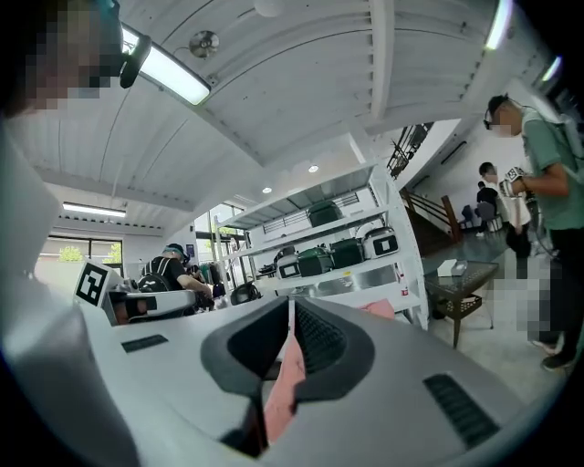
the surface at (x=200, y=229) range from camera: 15.7 feet
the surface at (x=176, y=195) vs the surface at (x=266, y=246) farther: The surface at (x=176, y=195)
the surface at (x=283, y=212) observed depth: 6.0 feet
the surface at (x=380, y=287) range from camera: 4.5 feet
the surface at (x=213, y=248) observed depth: 16.9 feet
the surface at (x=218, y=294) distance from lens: 14.3 feet
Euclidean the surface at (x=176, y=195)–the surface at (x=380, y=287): 12.1 feet
